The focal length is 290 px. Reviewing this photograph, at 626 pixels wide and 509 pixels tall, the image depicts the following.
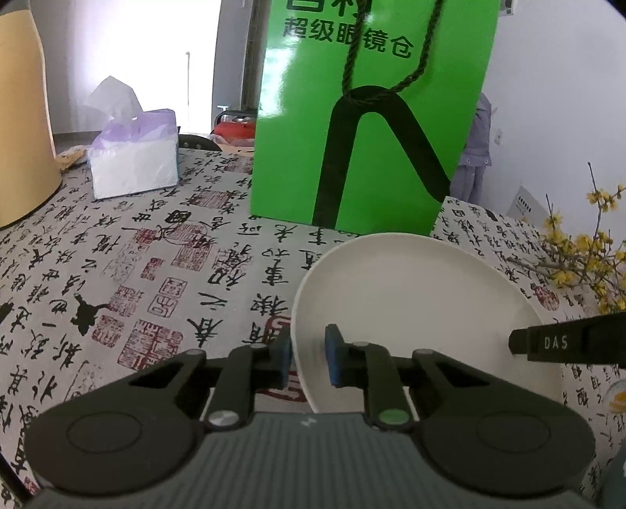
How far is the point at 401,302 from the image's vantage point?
220 mm

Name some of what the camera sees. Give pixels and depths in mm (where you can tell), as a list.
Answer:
- tissue box (132, 164): 264 mm
- green paper bag (371, 117): 216 mm
- white plate (423, 313): 217 mm
- table (117, 273): 199 mm
- dark bar marked DAS (567, 342)

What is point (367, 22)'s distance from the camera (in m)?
0.165

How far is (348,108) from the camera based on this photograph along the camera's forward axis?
0.213m

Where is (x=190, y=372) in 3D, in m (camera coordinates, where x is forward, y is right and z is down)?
(0.076, -0.035, 0.033)

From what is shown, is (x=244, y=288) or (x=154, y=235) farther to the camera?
(x=154, y=235)

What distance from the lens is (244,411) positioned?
61mm

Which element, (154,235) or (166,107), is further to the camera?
(166,107)

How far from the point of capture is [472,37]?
0.156 m

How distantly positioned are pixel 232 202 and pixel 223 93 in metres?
2.787

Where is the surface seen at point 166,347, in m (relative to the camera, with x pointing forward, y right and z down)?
(0.163, -0.091, 0.055)

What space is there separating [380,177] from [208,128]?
2.678 m

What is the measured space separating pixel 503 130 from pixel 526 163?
363 millimetres

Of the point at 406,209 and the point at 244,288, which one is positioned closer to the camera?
the point at 244,288

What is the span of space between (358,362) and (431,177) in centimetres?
20.3

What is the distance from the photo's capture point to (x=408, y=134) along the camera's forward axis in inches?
8.67

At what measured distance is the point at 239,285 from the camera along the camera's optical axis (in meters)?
0.214

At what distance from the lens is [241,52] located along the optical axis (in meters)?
2.475
